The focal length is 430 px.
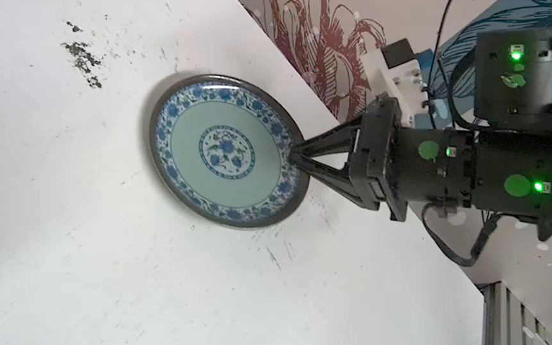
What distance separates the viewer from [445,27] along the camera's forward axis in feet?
1.77

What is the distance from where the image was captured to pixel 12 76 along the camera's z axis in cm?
29.7

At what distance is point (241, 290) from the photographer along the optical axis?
0.35m

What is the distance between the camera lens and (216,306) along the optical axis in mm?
324

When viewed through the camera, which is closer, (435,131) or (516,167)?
(516,167)

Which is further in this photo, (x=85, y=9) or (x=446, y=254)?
(x=446, y=254)

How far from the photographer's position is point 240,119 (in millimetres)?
438

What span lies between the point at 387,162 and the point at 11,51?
293mm

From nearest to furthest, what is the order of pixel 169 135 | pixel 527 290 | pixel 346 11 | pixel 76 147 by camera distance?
pixel 76 147 → pixel 169 135 → pixel 346 11 → pixel 527 290

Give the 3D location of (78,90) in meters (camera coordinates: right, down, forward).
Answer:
(-0.158, -0.062, 0.330)

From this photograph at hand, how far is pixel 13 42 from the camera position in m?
0.31

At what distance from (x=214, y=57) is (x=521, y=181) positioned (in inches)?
12.35

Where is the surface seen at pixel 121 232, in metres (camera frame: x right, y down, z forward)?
(-0.109, 0.038, 0.299)

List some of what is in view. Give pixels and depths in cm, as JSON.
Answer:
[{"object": "teal plate", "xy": [224, 152], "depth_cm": 40.5}]

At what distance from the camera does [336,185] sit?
37.7 cm

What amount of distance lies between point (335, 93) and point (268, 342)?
393 mm

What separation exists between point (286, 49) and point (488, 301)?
0.44 meters

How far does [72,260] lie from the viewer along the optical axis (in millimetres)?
268
